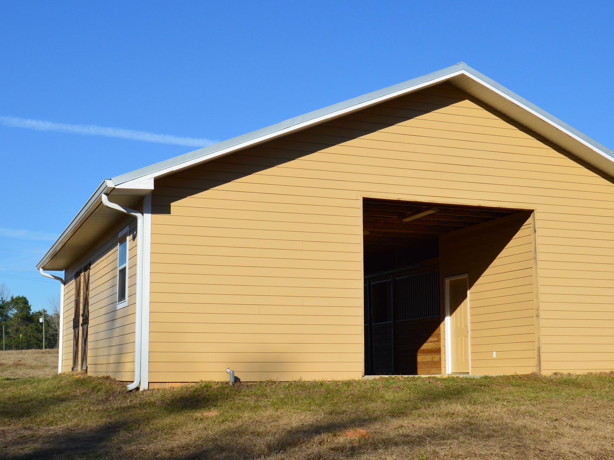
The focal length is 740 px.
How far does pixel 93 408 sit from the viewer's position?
1010cm

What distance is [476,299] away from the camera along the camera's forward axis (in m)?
15.0

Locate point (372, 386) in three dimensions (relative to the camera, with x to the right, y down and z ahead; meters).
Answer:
(0.98, 2.34, 11.02)

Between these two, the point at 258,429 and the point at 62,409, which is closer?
the point at 258,429

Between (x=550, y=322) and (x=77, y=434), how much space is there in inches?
322

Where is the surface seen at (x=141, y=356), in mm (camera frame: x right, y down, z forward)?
(-2384, 1816, 10609)

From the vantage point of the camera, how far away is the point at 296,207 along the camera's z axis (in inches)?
461

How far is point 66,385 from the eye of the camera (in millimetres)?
12982

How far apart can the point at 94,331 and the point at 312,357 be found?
18.1 feet

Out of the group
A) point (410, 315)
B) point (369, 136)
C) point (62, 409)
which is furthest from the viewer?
point (410, 315)

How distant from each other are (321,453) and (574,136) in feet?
26.5

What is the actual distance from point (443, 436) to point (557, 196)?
6.78m

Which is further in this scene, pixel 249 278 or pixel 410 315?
pixel 410 315

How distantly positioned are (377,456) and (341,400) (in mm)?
2729

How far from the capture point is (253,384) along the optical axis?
35.7 feet

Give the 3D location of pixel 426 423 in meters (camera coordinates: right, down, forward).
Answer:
(1.41, 2.30, 8.70)

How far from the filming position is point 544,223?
1322 cm

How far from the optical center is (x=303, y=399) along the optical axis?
9.98m

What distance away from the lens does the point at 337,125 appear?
39.6 ft

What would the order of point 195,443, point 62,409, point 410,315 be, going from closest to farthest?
point 195,443, point 62,409, point 410,315

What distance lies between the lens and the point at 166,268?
1088cm

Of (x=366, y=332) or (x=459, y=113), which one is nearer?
(x=459, y=113)

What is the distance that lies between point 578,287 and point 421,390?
419 cm
